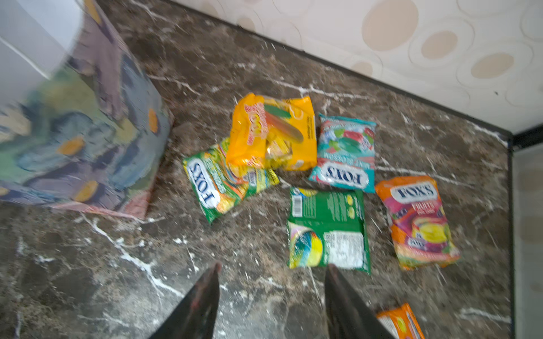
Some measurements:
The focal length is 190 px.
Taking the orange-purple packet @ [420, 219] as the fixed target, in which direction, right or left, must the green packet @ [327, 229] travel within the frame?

right

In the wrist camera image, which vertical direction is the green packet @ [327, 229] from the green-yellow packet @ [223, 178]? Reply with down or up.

down

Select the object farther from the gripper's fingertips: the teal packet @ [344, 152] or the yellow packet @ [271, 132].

the teal packet

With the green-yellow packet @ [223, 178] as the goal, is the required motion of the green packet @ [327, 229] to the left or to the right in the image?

left

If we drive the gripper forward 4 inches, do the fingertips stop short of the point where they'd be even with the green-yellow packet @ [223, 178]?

yes

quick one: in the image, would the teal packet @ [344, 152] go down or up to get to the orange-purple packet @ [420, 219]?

down

